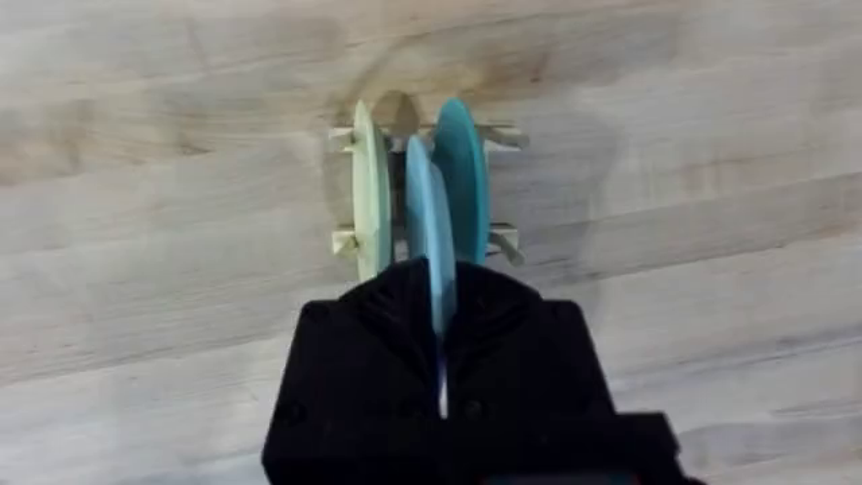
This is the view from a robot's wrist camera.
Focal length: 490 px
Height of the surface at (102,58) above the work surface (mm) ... 0
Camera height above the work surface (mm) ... 341
